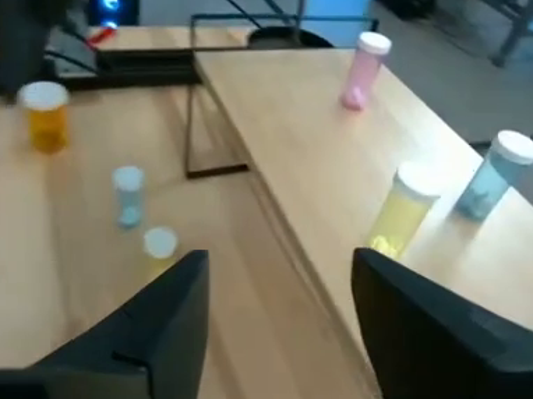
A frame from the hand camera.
> Suppose you trimmed away the right half of the picture. Would most of the pink bottle at (373, 45) remain?
No.
> Suppose the blue bottle at (512, 152) was accidentally set down in the yellowish bottle at (413, 193)'s spot. To return it, should it go right or left in this view?
Right.
> Suppose the picture is drawn on a screen starting at its bottom row. Which shows up first, the pink bottle at (373, 45) or the yellowish bottle at (413, 193)?
The yellowish bottle.
> Rebuilding this photo as paper cutout layers, should the yellowish bottle at (413, 193) be placed behind the pink bottle at (373, 45)?
No.
> Wiping the photo from its right edge toward its left edge, which gets reached sooner, the blue bottle at (512, 152) or the yellowish bottle at (413, 193)?
The blue bottle.
> Cropping in from just one edge, from which edge, bottom or top, would the yellowish bottle at (413, 193) survive longer than the pink bottle at (373, 45)?
Top.
